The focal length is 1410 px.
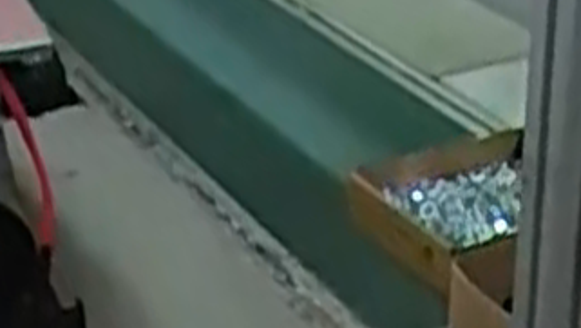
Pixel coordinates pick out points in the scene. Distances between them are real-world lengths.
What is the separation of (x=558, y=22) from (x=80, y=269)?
471 mm

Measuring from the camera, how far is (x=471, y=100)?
1796 mm

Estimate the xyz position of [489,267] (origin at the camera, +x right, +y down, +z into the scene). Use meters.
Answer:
(0.170, 0.088, 1.201)

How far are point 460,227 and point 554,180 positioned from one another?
1.512 ft

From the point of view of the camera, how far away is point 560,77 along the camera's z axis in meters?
0.861

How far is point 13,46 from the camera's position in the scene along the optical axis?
999 mm

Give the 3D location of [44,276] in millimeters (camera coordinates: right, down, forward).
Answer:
(-193, 88, 1118)

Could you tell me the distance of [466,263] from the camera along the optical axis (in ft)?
3.920

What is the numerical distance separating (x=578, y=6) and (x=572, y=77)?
48 millimetres

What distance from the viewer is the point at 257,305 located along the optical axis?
1.261 m

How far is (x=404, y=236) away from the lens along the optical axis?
130.4 centimetres

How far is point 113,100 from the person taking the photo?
5.466 feet

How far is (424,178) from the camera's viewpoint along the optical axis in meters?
1.436

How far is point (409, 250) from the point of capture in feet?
4.279

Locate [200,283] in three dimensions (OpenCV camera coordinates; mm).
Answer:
(-84, 110, 1311)
